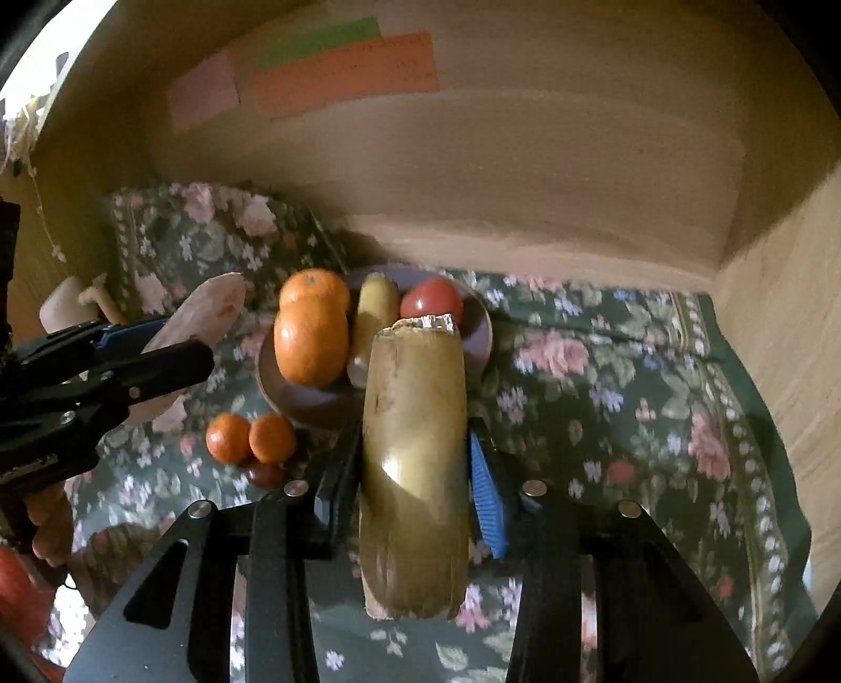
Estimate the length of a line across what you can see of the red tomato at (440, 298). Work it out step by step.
Physical size ≈ 4.6 cm
Endpoints: (403, 295), (462, 301)
Size in pixels = sqrt((462 - 403)^2 + (301 - 295)^2) = 59 px
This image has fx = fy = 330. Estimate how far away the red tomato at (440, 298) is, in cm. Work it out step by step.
Distance = focal length * physical size / size in pixels = 330 * 4.6 / 59 = 25.7 cm
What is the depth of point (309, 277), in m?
0.267
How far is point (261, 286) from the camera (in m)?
0.325
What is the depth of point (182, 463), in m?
0.198
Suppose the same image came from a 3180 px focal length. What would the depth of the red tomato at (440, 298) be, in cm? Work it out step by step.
Distance = focal length * physical size / size in pixels = 3180 * 4.6 / 59 = 247.9 cm
